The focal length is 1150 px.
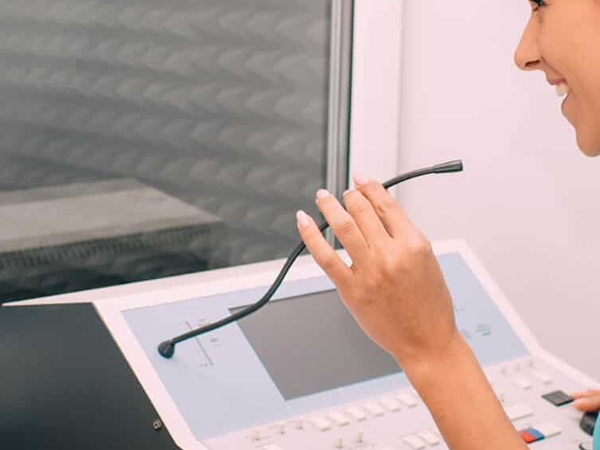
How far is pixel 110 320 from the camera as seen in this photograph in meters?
1.11

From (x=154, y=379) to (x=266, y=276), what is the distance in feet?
0.79

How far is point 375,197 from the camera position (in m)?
1.06

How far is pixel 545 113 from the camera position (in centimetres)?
171

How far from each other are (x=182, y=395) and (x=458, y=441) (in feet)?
0.85

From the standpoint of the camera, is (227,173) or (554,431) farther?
(227,173)

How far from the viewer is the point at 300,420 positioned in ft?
3.79

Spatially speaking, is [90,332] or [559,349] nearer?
[90,332]

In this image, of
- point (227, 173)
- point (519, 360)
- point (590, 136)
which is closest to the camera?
point (590, 136)

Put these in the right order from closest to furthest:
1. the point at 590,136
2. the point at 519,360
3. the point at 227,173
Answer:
1. the point at 590,136
2. the point at 519,360
3. the point at 227,173

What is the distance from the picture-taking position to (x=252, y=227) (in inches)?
69.4

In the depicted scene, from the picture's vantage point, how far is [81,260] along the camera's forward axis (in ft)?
5.09

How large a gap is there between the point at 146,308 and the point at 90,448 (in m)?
0.15

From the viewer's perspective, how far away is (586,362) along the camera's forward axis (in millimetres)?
1719

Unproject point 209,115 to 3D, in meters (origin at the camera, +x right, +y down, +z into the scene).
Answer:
(-0.13, -0.16, 1.68)

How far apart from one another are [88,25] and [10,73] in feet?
0.43

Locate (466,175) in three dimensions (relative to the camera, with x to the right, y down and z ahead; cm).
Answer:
(26, -8, 184)

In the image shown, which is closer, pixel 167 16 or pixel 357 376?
pixel 357 376

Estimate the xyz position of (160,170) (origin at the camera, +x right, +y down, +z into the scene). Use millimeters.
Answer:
(-197, -77, 1617)

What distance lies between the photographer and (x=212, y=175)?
66.6 inches

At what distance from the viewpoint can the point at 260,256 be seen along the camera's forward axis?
1.78m

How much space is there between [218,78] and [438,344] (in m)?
0.76

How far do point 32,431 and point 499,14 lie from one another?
953 millimetres
